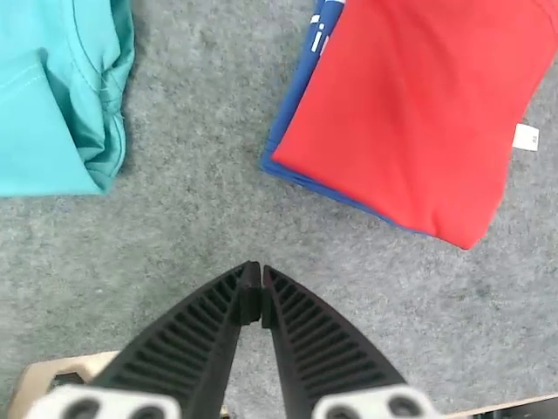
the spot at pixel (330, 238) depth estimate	11.0 inches
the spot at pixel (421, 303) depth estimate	11.9 inches
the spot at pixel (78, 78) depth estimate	8.7 inches
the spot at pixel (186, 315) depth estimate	4.0 inches
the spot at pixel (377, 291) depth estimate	11.5 inches
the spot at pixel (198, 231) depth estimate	10.3 inches
